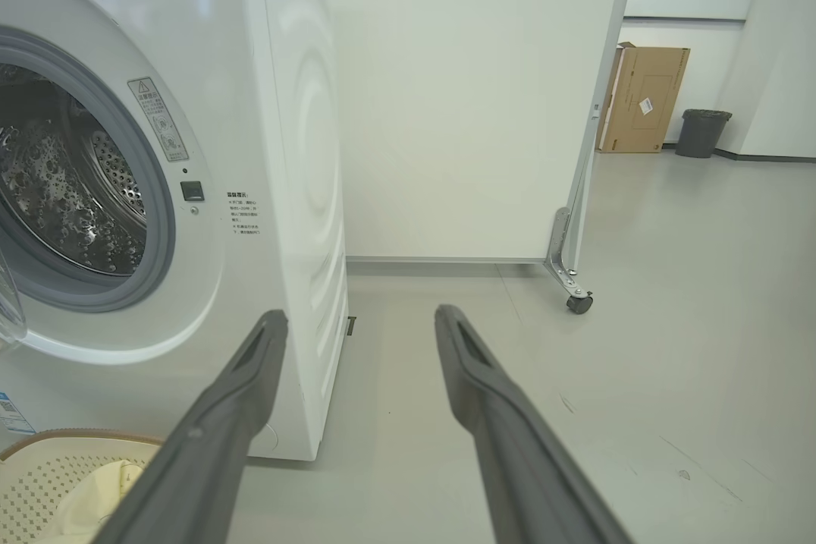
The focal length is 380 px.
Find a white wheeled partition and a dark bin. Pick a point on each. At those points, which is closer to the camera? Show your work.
White wheeled partition: pixel (575, 226), depth: about 102.3 cm
Dark bin: pixel (701, 131), depth: about 245.0 cm
Compare the depths: 102.3 < 245.0
Answer: white wheeled partition
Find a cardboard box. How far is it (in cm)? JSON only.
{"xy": [640, 97], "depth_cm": 242.7}
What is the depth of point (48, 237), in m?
0.507
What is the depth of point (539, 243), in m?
1.044
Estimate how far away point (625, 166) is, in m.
2.248
